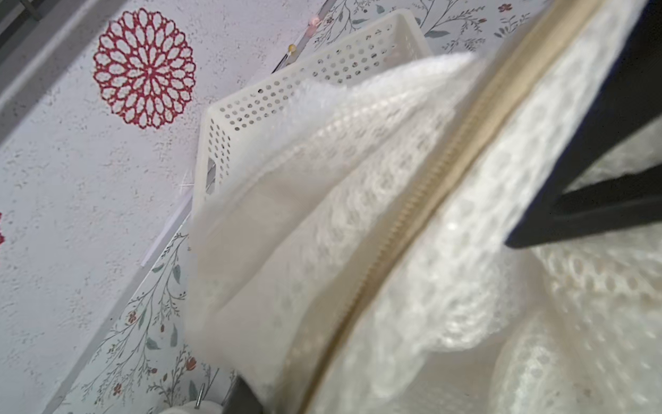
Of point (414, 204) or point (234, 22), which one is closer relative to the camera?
point (414, 204)

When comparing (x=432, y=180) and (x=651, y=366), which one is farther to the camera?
(x=651, y=366)

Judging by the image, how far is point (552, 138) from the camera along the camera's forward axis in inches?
2.82

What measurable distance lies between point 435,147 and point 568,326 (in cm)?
8.5

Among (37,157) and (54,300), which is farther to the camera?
(54,300)

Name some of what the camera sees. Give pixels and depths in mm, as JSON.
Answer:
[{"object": "beige zipper strip", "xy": [421, 196], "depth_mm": 73}]

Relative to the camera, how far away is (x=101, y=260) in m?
0.544

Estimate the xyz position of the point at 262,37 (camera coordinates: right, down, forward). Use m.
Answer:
(-0.132, -0.301, 0.647)

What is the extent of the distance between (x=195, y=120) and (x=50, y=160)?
228 millimetres

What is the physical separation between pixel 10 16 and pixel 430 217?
1.377ft

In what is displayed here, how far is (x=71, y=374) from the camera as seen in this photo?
50.1cm

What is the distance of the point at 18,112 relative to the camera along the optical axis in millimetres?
402

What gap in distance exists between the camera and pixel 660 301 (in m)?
0.113

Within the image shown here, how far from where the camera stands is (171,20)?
1.681 feet

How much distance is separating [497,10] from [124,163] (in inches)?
23.64

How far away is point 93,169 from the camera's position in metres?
0.492

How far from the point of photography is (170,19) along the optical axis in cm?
51.1

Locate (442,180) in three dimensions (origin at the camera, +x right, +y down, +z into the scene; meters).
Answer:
(0.020, -0.005, 0.071)
